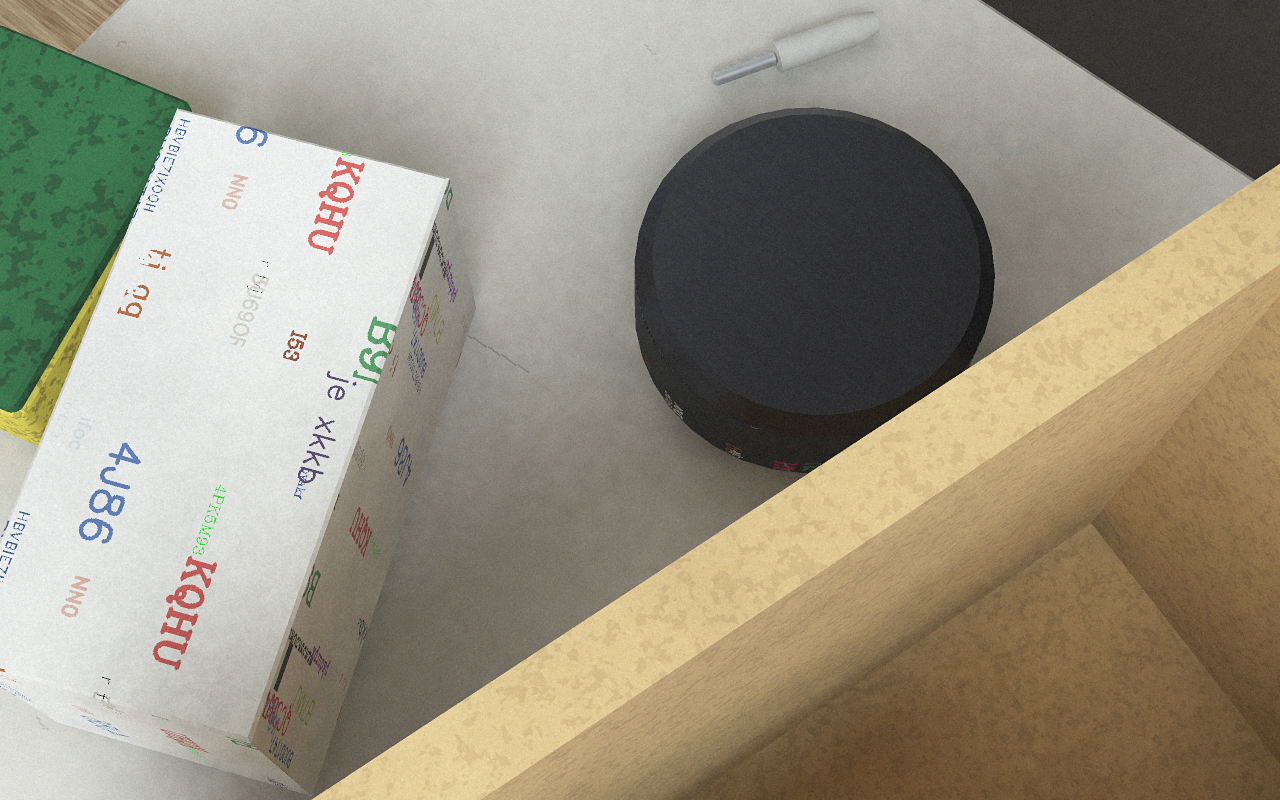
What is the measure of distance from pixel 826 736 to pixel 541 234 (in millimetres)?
146

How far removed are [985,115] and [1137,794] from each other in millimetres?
178

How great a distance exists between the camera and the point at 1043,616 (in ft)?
1.449

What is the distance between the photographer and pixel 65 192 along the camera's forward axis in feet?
1.461

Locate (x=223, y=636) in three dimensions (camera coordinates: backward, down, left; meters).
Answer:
(-0.367, 0.046, 0.082)

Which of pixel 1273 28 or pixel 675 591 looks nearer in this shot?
pixel 675 591

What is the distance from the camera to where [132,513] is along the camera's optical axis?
0.376 meters

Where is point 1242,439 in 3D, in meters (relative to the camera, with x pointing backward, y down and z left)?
(-0.359, 0.008, -0.116)

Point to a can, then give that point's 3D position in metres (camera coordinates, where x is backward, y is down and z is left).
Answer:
[808,283], at (-0.436, -0.027, -0.039)

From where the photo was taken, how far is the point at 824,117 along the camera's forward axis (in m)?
0.451

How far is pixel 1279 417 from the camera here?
34.1cm

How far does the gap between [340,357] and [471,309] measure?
0.266ft

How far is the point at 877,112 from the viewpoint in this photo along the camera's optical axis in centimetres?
49.0

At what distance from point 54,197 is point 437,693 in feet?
0.488

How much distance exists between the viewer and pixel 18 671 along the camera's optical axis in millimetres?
365

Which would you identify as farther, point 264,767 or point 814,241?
point 814,241

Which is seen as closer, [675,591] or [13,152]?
[675,591]

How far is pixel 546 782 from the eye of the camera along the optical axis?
284 millimetres
